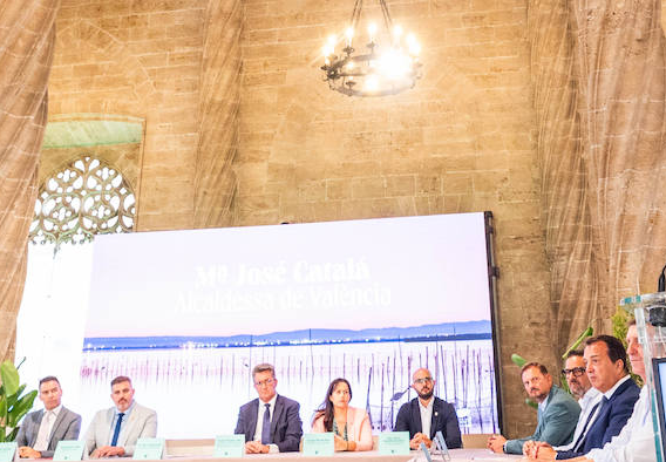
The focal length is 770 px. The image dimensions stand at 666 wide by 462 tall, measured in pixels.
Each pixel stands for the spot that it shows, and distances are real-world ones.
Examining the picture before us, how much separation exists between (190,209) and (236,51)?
2.28 meters

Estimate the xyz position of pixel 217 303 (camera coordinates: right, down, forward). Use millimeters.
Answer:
(-1275, 767, 8668)

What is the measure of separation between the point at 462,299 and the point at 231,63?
15.2ft

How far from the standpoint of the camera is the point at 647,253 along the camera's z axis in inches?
179

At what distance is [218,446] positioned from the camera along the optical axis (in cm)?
417

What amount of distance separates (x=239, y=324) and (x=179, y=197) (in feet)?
8.50

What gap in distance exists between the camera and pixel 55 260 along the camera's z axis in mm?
11584

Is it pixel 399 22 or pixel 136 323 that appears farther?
pixel 399 22

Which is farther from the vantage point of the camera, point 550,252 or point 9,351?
point 550,252

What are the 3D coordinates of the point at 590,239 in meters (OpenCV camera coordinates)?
(2.98, 0.07, 9.01)

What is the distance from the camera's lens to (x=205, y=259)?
880cm

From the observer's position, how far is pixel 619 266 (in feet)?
15.0

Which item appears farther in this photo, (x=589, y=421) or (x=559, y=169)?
(x=559, y=169)

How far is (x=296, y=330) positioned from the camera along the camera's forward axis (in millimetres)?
8419

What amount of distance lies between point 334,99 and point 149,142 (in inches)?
105

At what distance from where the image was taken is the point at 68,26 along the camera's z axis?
11441mm

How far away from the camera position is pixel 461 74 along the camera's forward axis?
1024 centimetres

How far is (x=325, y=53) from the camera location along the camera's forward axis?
846 cm

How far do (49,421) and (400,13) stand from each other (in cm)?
725

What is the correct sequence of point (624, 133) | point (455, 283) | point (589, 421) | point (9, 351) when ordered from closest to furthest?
point (589, 421), point (624, 133), point (9, 351), point (455, 283)

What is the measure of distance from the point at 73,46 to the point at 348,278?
19.6ft

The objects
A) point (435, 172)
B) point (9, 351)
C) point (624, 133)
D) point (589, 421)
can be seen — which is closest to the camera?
point (589, 421)

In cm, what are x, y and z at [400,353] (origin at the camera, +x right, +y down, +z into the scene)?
(70, 124, 818)
